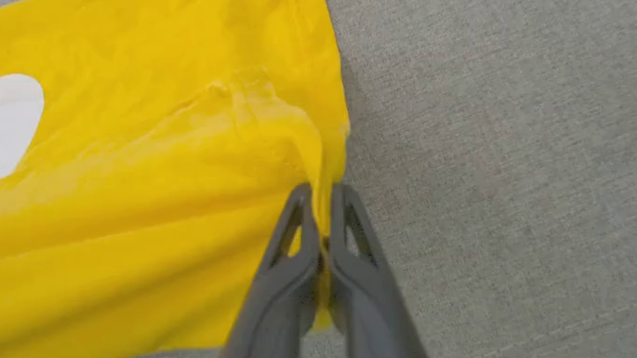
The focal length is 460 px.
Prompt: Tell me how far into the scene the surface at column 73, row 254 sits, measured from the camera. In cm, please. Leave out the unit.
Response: 15.9

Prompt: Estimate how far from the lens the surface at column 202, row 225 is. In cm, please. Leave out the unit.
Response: 15.3

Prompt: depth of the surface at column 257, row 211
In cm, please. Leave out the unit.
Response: 15.1

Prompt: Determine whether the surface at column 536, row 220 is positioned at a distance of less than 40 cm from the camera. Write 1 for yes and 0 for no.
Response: 1

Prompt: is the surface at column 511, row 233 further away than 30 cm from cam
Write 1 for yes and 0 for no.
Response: 0

